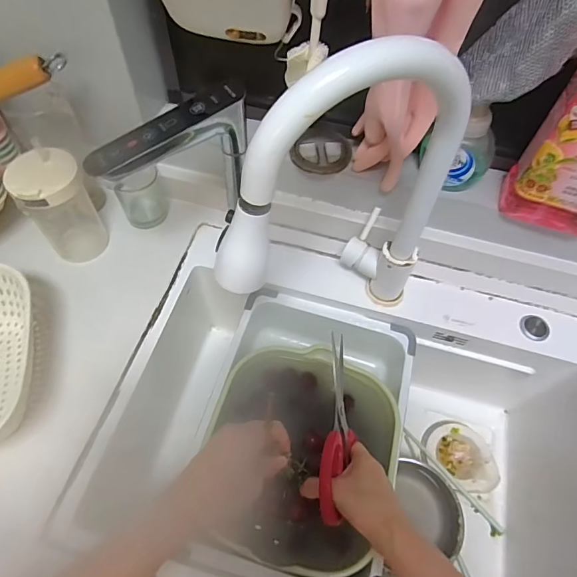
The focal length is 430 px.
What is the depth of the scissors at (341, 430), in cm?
46.8
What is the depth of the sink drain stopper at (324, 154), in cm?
58.6
